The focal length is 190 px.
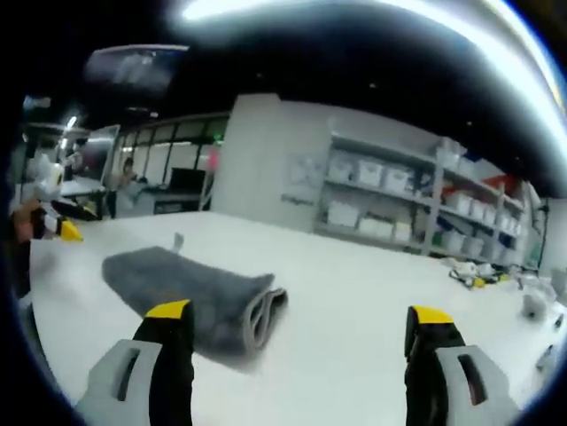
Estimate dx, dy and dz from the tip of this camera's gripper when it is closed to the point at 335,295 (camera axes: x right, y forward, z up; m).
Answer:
(0.080, 0.272, -0.115)

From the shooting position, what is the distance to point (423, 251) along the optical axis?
92.71 inches

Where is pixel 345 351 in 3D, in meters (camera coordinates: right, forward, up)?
(0.073, 0.220, -0.189)

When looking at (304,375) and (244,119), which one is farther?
(244,119)

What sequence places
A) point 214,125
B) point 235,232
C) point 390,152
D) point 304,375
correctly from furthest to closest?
1. point 214,125
2. point 390,152
3. point 235,232
4. point 304,375

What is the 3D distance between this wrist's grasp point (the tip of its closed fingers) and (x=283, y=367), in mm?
134

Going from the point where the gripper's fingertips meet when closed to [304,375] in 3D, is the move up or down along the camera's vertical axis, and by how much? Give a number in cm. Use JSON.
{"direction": "down", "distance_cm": 12.8}

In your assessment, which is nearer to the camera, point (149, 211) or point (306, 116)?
point (149, 211)

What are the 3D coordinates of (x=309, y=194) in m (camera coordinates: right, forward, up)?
(0.243, 3.195, 0.450)

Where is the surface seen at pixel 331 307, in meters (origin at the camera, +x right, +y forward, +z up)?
(0.073, 0.347, -0.174)

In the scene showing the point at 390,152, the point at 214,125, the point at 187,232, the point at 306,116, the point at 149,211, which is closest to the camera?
the point at 187,232

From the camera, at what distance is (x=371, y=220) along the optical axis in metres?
2.565

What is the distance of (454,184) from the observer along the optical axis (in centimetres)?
253.2

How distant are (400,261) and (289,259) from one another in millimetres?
583

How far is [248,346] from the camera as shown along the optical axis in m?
0.179

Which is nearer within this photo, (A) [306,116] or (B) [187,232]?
(B) [187,232]

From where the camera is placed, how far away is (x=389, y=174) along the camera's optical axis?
233.7 cm

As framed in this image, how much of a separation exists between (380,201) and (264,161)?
217.6cm

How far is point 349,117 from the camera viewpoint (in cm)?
296.6

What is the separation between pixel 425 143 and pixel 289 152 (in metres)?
2.648

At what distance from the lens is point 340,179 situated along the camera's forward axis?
8.285 ft

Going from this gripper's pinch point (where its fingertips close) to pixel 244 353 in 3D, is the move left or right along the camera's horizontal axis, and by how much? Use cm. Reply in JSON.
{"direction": "left", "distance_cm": 7.2}

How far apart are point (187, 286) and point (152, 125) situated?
665.2 cm

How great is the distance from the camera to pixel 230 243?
64.9 centimetres

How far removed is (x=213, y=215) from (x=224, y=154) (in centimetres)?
279.8

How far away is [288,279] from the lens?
455mm

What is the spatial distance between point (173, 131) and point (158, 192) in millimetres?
3156
